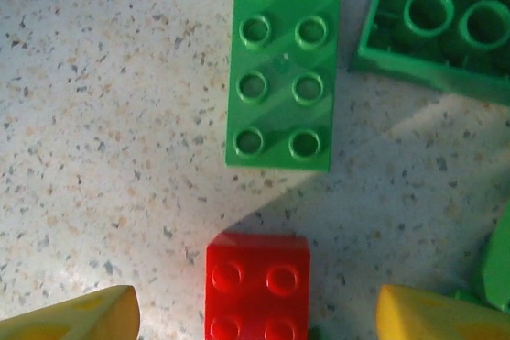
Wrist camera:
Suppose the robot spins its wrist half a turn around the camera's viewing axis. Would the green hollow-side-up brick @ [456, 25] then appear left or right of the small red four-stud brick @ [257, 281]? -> left
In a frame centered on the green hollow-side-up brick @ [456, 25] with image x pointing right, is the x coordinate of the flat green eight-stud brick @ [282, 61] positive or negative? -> negative
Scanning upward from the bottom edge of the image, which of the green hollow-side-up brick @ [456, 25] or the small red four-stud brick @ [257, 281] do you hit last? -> the green hollow-side-up brick
